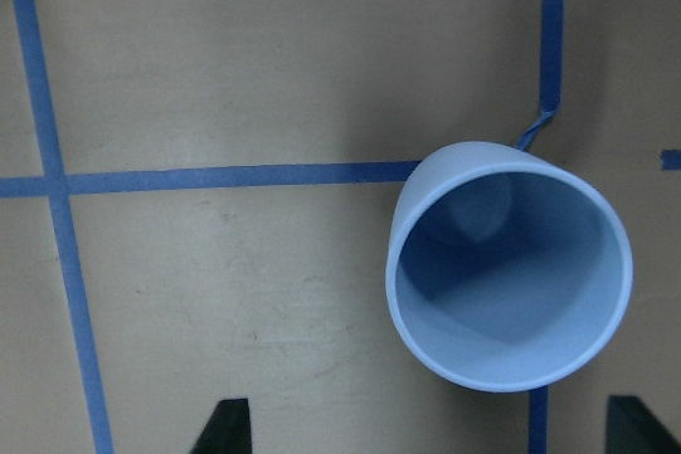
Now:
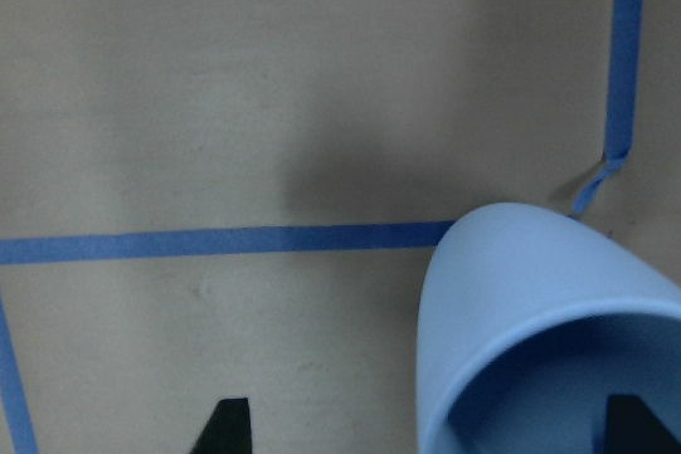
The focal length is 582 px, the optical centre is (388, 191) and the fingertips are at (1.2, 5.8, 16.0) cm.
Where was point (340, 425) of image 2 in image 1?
[337, 328]
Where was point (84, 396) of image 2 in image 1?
[134, 303]
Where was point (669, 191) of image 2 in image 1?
[590, 138]
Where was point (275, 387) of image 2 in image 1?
[285, 296]
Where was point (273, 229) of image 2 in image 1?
[286, 166]
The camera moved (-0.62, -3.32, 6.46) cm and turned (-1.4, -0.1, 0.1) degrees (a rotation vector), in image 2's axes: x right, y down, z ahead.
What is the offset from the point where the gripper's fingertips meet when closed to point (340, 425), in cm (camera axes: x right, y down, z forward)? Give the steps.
Same point in image 1: (337, 328)
Lens distortion: small
Corrected for the turn = (337, 328) rotated by (1.4, 0.1, -0.1) degrees = (339, 313)
Disparity in y = 313 − 425 = -112 px
Pixels from centre = 313 − 191 = 122 px
Depth = (focal length × move down − pixels from centre × move ahead) / disparity = (582 × (-3.32) − 122 × 6.46) / (-112) = (-1932.24 − 788.12) / (-112) = -2720.36 / (-112) = 24.3 cm
Right of the camera = (x − centre x) × depth / focal length = (340 − 388) × 24.3 / 582 = -2.0 cm
Down from the camera = (y − centre y) × depth / focal length = (425 − 191) × 24.3 / 582 = 9.8 cm
From the fingertips = (right, down, depth) − fingertips = (-2.0, 9.8, 24.3) − (1.2, 5.8, 16.0) = (-3.2, 4.0, 8.3) cm
Between the fingers? no
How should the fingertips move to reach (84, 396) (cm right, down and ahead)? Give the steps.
Same point in image 1: (134, 303)
Lens distortion: small
Corrected for the turn = (134, 303) rotated by (1.4, 0.1, -0.1) degrees = (137, 289)
Disparity in y = 289 − 396 = -107 px
Pixels from centre = 289 − 191 = 98 px
Depth = (focal length × move down − pixels from centre × move ahead) / disparity = (582 × (-3.32) − 98 × 6.46) / (-107) = (-1932.24 − 633.08) / (-107) = -2565.32 / (-107) = 24.0 cm
Right of the camera = (x − centre x) × depth / focal length = (84 − 388) × 24.0 / 582 = -12.5 cm
Down from the camera = (y − centre y) × depth / focal length = (396 − 191) × 24.0 / 582 = 8.5 cm
From the fingertips = (right, down, depth) − fingertips = (-12.5, 8.5, 24.0) − (1.2, 5.8, 16.0) = (-13.7, 2.7, 8.0) cm
Between the fingers? no
